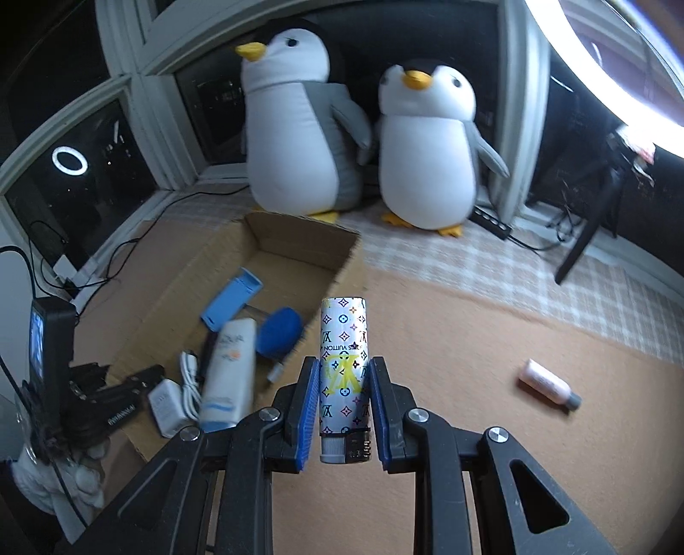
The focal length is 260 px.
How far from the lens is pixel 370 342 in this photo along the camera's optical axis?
237mm

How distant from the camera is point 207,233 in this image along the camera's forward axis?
0.393 m

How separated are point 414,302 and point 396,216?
13.4cm

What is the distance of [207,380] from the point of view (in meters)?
0.200

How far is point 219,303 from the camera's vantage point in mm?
278

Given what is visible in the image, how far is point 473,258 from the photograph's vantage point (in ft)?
0.932

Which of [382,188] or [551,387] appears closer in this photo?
[551,387]

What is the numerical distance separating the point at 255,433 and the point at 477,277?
0.273 metres

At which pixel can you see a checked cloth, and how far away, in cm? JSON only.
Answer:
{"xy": [470, 255], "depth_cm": 28.7}

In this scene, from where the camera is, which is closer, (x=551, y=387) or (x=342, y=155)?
(x=551, y=387)

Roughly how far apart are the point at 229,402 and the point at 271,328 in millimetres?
77

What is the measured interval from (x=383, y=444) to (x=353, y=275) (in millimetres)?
168

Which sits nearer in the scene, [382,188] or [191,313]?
[191,313]

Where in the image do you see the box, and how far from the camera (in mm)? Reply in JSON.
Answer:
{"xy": [299, 232], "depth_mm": 277}

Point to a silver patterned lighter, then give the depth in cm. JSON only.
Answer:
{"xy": [344, 363], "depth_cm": 10.7}

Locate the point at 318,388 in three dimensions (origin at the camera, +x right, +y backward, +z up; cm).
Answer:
(-1.0, -10.5, -3.8)

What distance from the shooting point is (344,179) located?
0.316 meters

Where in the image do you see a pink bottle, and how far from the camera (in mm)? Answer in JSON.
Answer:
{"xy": [549, 384], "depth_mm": 163}

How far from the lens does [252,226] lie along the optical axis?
12.05 inches

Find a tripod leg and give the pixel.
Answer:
(586, 238)

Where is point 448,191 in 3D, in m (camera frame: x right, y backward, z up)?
(0.115, -0.257, 0.114)

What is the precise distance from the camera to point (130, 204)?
483 millimetres
